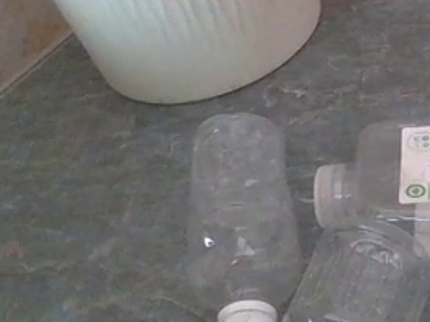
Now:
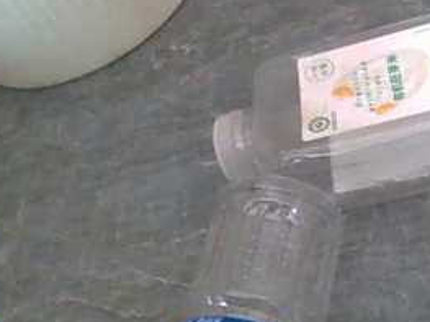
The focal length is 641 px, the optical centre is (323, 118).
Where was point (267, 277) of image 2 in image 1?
[365, 310]
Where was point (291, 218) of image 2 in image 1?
[392, 262]
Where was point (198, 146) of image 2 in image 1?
[299, 183]
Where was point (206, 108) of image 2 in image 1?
[310, 151]
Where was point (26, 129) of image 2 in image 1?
[142, 139]
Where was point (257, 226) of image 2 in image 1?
[361, 263]
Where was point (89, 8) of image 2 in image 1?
[221, 42]
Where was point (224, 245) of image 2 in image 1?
[328, 275]
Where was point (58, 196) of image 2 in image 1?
[164, 204]
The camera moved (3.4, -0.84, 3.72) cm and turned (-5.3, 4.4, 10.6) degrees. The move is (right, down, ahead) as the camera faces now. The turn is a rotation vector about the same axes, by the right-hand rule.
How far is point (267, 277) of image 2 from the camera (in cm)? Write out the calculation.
In image 1: (365, 310)
Lens distortion: small
Corrected for the turn = (365, 310) rotated by (5.3, -4.4, -10.6) degrees = (344, 240)
Parallax in x = 344 - 267 = 77 px
Pixels from centre = 344 - 323 = 21 px
Depth = (focal length · move right - pixels from centre · move ahead) / parallax = (641 · 3.4 - 21 · 3.72) / 77 = (2179.4 - 78.12) / 77 = 2101.28 / 77 = 27.3 cm
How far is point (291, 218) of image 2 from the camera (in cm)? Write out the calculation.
In image 1: (392, 262)
Lens distortion: small
Corrected for the turn = (392, 262) rotated by (5.3, -4.4, -10.6) degrees = (361, 190)
Parallax in x = 361 - 291 = 70 px
Pixels from centre = 361 - 323 = 38 px
Depth = (focal length · move right - pixels from centre · move ahead) / parallax = (641 · 3.4 - 38 · 3.72) / 70 = (2179.4 - 141.36) / 70 = 2038.04 / 70 = 29.1 cm
